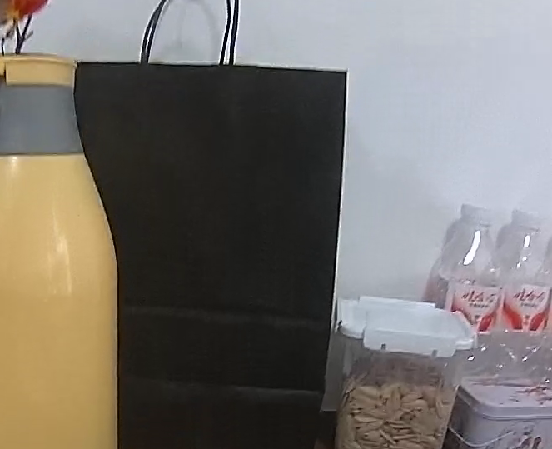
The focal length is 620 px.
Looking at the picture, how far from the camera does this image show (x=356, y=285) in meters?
0.628

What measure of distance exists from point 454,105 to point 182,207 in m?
0.307

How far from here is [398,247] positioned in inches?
24.72

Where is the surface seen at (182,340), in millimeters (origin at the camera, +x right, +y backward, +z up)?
(-76, -497, -94)

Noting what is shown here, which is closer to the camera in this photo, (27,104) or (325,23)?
(27,104)

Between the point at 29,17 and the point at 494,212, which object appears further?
the point at 494,212

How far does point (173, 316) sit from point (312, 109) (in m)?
0.200

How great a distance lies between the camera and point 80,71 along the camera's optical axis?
480mm

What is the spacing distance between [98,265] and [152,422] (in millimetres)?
181

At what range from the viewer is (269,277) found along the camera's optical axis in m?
0.498

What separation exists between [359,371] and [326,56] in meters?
0.299

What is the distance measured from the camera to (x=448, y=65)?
61.1 cm

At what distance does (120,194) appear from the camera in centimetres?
49.0

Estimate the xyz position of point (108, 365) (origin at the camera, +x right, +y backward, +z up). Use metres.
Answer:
(-0.112, -0.398, -0.093)

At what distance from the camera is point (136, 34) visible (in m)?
0.570

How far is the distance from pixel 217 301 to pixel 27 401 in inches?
7.46

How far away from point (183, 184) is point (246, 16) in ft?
0.656

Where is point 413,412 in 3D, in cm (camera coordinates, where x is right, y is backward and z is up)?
(12.0, -50.3, -15.4)

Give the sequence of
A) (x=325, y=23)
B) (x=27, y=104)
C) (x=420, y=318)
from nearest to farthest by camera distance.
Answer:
(x=27, y=104)
(x=420, y=318)
(x=325, y=23)

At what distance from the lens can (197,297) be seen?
0.497 metres

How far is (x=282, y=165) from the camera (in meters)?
0.489

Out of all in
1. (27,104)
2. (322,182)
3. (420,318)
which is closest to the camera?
(27,104)
